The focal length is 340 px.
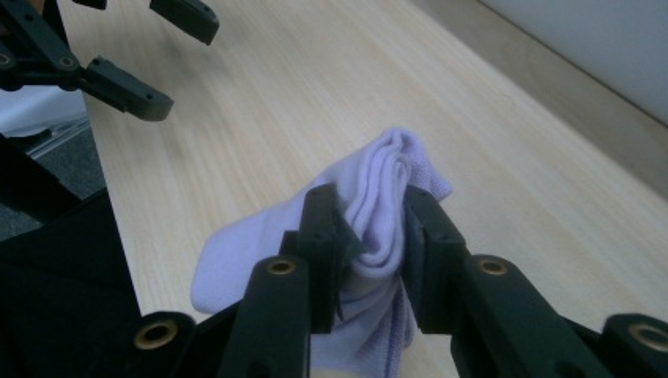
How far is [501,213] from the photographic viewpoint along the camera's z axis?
15.9cm

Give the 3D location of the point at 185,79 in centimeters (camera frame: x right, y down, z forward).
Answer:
(-10.2, -7.5, 23.5)

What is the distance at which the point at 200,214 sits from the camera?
188 mm

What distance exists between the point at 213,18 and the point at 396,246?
0.660ft

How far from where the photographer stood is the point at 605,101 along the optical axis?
17.4 cm

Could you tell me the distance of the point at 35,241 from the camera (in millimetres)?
275

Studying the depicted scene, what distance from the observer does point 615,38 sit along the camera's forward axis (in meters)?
0.15

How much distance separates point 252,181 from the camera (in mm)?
191

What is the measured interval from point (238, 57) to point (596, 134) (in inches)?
8.50

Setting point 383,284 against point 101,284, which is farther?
point 101,284

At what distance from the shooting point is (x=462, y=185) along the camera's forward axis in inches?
6.64

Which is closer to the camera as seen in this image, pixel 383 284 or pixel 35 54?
pixel 383 284

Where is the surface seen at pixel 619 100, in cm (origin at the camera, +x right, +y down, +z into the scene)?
(14.5, -4.5, 17.2)

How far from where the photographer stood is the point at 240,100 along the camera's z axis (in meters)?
0.22

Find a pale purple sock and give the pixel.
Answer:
[237, 266]

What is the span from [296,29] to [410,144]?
166 millimetres

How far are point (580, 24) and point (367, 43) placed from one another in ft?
0.37

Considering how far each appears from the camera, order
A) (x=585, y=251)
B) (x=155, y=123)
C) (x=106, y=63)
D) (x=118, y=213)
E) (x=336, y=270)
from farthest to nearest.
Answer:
1. (x=155, y=123)
2. (x=118, y=213)
3. (x=106, y=63)
4. (x=585, y=251)
5. (x=336, y=270)
